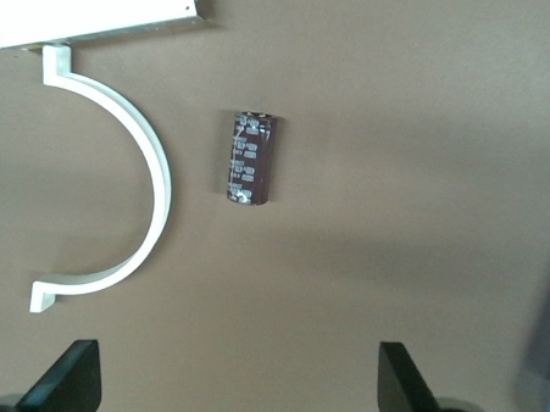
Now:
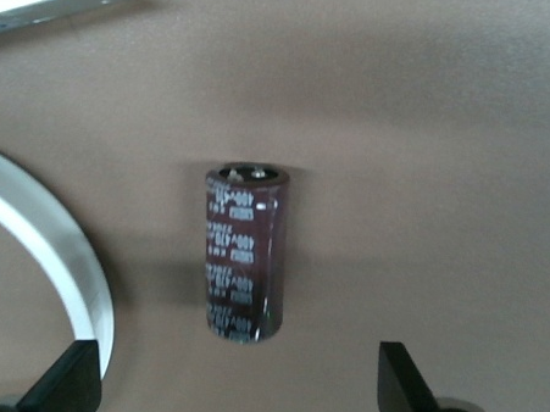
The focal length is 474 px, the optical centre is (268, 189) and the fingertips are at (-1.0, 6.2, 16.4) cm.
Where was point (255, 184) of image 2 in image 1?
[260, 117]
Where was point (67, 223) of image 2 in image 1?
[153, 135]
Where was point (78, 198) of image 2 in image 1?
[160, 123]
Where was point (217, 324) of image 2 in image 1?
[233, 194]
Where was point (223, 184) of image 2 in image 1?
[244, 115]
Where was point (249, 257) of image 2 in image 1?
[254, 155]
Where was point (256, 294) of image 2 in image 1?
[256, 176]
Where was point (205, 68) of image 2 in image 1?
[239, 61]
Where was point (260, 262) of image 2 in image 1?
[259, 159]
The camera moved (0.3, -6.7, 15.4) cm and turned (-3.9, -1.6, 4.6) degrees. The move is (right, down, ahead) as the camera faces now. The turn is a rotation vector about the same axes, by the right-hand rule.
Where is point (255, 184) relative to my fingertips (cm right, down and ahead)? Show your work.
Match in image 1: (260, 117)
Lens distortion: small
Corrected for the turn = (260, 117) rotated by (3.9, 1.6, -4.6) degrees = (266, 84)
Disparity in y = 84 − 184 = -100 px
Pixels from centre = 84 − 189 = -105 px
Depth = (focal length × move down − pixels from centre × move ahead) ÷ disparity = (474 × (-6.7) − (-105) × 15.4) ÷ (-100) = (-3175.8 − (-1617)) ÷ (-100) = -1558.8 ÷ (-100) = 15.6 cm
Right of the camera = (x − centre x) × depth ÷ focal length = (255 − 268) × 15.6 ÷ 474 = -0.4 cm
Down from the camera = (y − centre y) × depth ÷ focal length = (184 − 189) × 15.6 ÷ 474 = -0.2 cm
Offset = (right, down, depth) − fingertips = (-0.4, -0.2, 15.6) − (-1.0, 6.2, 16.4) = (0.6, -6.4, -0.8) cm
Between the fingers? no
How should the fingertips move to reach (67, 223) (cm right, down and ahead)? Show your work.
Match in image 1: (153, 135)
Lens distortion: small
Corrected for the turn = (153, 135) rotated by (3.9, 1.6, -4.6) degrees = (161, 111)
Disparity in y = 111 − 223 = -112 px
Pixels from centre = 111 − 189 = -78 px
Depth = (focal length × move down − pixels from centre × move ahead) ÷ disparity = (474 × (-6.7) − (-78) × 15.4) ÷ (-112) = (-3175.8 − (-1201.2)) ÷ (-112) = -1974.6 ÷ (-112) = 17.6 cm
Right of the camera = (x − centre x) × depth ÷ focal length = (67 − 268) × 17.6 ÷ 474 = -7.5 cm
Down from the camera = (y − centre y) × depth ÷ focal length = (223 − 189) × 17.6 ÷ 474 = 1.3 cm
Offset = (right, down, depth) − fingertips = (-7.5, 1.3, 17.6) − (-1.0, 6.2, 16.4) = (-6.5, -4.9, 1.2) cm
Between the fingers? no
